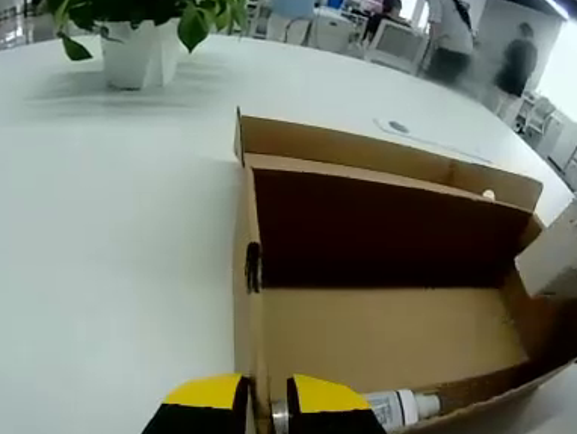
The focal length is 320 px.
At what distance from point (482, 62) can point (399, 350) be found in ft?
11.06

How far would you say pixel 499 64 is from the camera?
2463 mm

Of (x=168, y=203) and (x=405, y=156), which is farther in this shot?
(x=405, y=156)

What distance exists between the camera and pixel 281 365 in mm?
193

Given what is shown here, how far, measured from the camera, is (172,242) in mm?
254

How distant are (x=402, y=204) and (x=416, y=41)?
2571 millimetres

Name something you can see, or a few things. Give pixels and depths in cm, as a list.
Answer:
- small bottle (398, 407): 15.6 cm

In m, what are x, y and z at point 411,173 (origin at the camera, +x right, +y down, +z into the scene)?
(0.159, -0.057, 0.388)

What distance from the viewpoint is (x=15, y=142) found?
12.26 inches

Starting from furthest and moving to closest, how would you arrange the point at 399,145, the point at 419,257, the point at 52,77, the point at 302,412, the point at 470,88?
1. the point at 470,88
2. the point at 52,77
3. the point at 399,145
4. the point at 419,257
5. the point at 302,412

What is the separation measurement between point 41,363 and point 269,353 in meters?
0.16

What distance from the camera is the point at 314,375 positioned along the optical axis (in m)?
0.19

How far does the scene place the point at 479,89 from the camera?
8.698 feet

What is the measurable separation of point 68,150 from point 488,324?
0.51 m

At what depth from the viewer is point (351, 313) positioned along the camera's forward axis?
0.24 metres

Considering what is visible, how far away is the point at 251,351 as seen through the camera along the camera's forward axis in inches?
4.23

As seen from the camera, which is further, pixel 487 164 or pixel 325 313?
pixel 487 164

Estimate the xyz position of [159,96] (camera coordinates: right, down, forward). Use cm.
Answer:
(-20.9, -20.1, 46.6)
